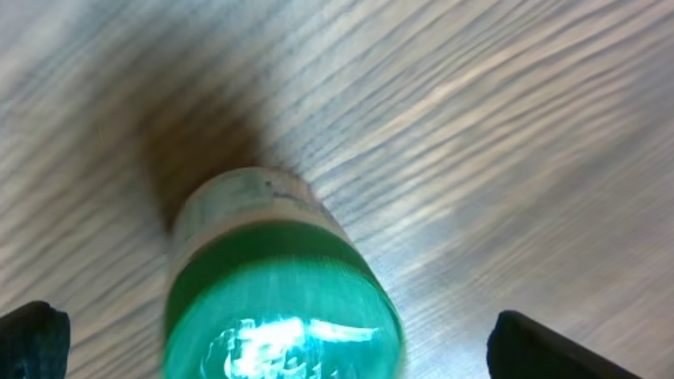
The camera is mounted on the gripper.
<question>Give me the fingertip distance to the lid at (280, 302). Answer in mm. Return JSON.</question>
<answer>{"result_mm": 14}</answer>
